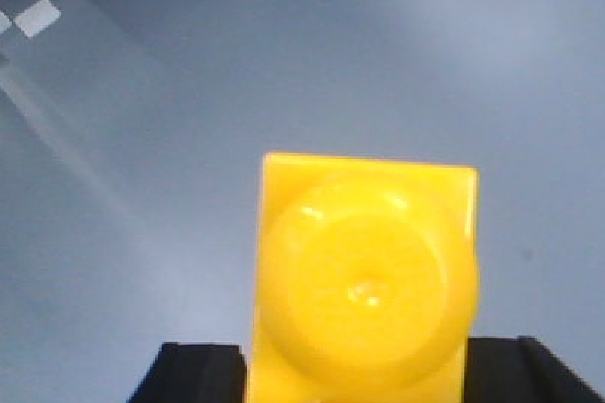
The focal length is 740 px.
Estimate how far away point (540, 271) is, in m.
1.16
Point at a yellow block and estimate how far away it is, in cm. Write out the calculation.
Pixel: (366, 286)
Edges: (252, 365), (461, 382)
Apparent size = √((461 − 252)² + (382 − 365)²) = 210 px
Physical size ≈ 3.1 cm
Depth = focal length × physical size / apparent size = 740 × 3.1 / 210 = 10.9 cm
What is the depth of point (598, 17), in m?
1.36
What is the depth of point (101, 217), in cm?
113.1
